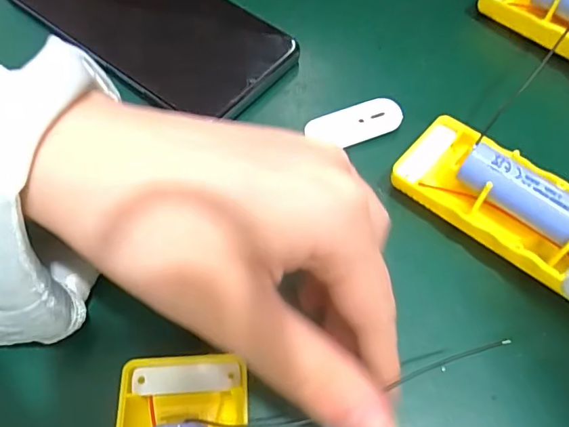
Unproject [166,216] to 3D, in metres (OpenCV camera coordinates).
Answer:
(-0.029, 0.001, 0.118)

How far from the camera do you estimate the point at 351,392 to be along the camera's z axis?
12.5 centimetres

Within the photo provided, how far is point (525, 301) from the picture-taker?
192 millimetres

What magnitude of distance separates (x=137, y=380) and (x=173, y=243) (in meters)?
0.07

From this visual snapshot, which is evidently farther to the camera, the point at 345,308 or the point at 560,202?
the point at 560,202

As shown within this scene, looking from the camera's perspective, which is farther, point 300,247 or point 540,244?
point 540,244

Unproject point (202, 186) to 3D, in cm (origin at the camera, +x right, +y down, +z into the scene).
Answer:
(-2.0, -0.7, 12.0)

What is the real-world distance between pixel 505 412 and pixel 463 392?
0.053 ft

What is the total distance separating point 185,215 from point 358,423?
0.07m

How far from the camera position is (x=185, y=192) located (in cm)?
11.9

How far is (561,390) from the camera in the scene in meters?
0.18

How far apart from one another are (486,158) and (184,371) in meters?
0.14

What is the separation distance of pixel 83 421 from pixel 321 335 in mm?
100

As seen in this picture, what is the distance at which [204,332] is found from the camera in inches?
5.06

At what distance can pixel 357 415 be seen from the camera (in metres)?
0.12

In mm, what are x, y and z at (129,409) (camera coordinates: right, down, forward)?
(-52, 65, 159)

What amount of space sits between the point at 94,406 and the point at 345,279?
109 mm

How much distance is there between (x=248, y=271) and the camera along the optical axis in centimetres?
12.4

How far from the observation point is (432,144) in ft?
0.71

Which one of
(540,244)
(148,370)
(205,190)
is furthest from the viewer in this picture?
(540,244)

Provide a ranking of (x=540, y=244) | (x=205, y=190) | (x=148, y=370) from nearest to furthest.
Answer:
(x=205, y=190)
(x=148, y=370)
(x=540, y=244)

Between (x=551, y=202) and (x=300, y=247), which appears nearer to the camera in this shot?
(x=300, y=247)

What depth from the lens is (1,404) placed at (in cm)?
17.1
